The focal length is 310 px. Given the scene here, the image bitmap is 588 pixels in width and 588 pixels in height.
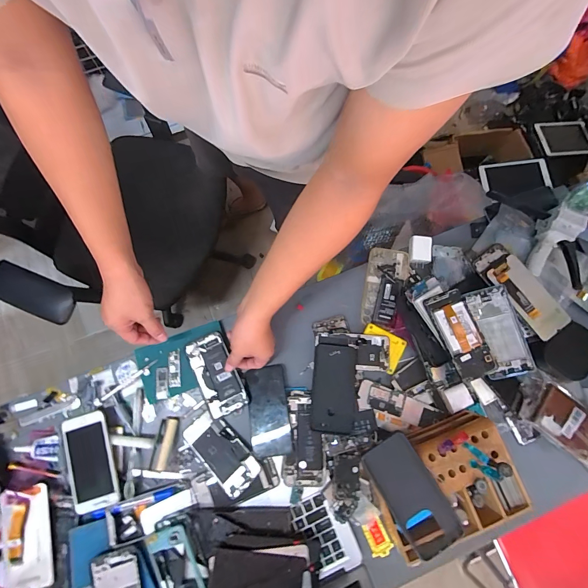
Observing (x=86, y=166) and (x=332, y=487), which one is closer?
(x=86, y=166)

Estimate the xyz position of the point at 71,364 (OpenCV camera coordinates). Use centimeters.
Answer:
(-89.0, 28.4, 125.3)

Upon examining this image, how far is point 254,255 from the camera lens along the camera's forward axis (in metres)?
1.353

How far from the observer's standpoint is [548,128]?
4.176 feet

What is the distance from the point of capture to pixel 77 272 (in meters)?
0.964

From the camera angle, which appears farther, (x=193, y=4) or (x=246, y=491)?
(x=246, y=491)

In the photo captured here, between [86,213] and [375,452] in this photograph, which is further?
[375,452]

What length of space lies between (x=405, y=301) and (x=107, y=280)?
504 millimetres

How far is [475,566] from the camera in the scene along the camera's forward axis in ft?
3.655

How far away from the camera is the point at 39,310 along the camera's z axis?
2.347 ft

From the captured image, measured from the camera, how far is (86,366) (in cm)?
127.7

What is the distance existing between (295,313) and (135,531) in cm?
46.4

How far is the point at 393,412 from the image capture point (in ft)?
1.850

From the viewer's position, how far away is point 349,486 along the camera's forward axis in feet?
1.805

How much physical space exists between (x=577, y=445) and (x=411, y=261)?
435 millimetres

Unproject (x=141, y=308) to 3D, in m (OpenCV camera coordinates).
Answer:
(-0.227, 0.022, 0.466)

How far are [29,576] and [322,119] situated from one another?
0.810m

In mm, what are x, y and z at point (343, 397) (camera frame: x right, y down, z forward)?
(91, 190, 574)

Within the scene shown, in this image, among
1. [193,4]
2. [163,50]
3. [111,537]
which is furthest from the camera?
[111,537]

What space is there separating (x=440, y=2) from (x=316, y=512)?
0.648m

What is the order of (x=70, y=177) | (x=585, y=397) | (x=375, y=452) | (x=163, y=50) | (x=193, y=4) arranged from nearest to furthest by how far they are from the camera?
1. (x=193, y=4)
2. (x=163, y=50)
3. (x=70, y=177)
4. (x=375, y=452)
5. (x=585, y=397)

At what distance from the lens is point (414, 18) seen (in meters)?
0.142

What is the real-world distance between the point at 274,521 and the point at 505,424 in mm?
452
